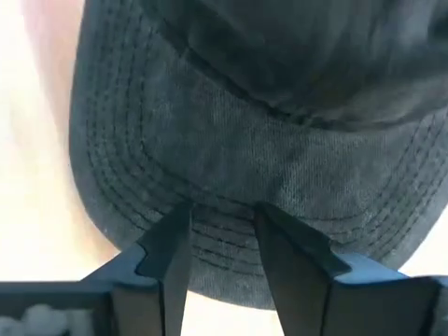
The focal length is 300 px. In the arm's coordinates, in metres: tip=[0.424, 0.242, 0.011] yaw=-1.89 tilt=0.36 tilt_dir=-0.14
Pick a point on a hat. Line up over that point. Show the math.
Hat: at (312, 105)
Going straight down, the gripper lands at: (232, 219)
Offset right in the picture: about 0.027 m
Offset up in the picture: about 0.040 m
Picture right, in the arm's axes = (cos(yaw), sin(yaw)) = (cos(-1.89), sin(-1.89)) = (-0.314, -0.949)
Picture up, in the arm's axes = (-sin(yaw), cos(yaw)) = (0.949, -0.314)
Move = offset right * picture right + offset up * picture up = 0.027 * (-0.314, -0.949) + 0.040 * (0.949, -0.314) = (0.029, -0.038) m
New position = tip + move = (0.424, 0.242) + (0.029, -0.038) = (0.453, 0.204) m
Distance to move = sqrt(0.029^2 + (-0.038)^2) = 0.048 m
Lined up before moving (within 0.02 m)? 0.048 >= 0.02, so no
